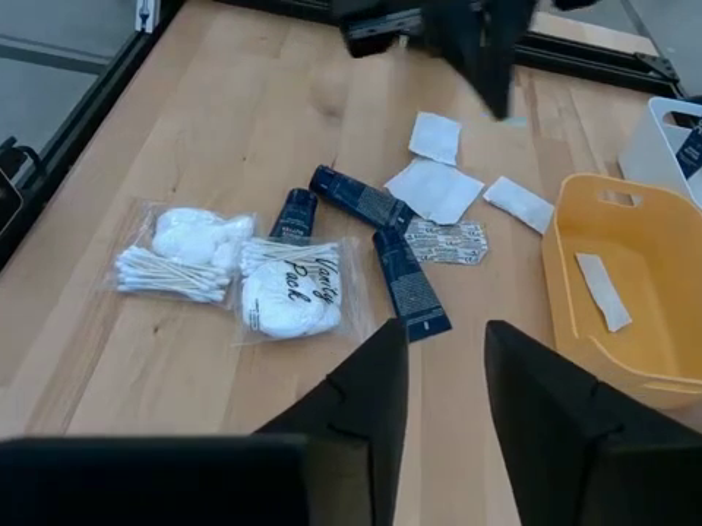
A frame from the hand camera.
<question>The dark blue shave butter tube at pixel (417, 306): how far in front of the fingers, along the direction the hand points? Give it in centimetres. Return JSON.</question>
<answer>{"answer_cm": 26.7}</answer>
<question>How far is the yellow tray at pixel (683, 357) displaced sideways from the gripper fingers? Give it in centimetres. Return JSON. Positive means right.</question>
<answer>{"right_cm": 23.8}</answer>
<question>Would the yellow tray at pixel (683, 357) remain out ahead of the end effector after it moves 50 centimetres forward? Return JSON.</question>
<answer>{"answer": false}</answer>
